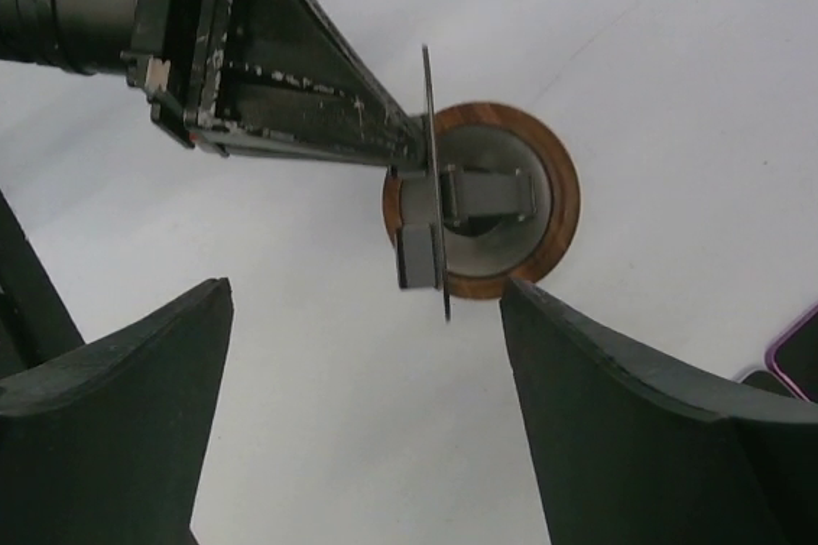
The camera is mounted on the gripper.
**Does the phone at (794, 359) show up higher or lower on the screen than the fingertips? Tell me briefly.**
The phone at (794, 359) is lower in the camera image.

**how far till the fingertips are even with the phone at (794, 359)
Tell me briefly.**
Around 75 mm forward.

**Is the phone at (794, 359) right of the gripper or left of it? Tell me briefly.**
The phone at (794, 359)? right.

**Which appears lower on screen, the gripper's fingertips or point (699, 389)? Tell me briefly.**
Point (699, 389) is lower in the picture.

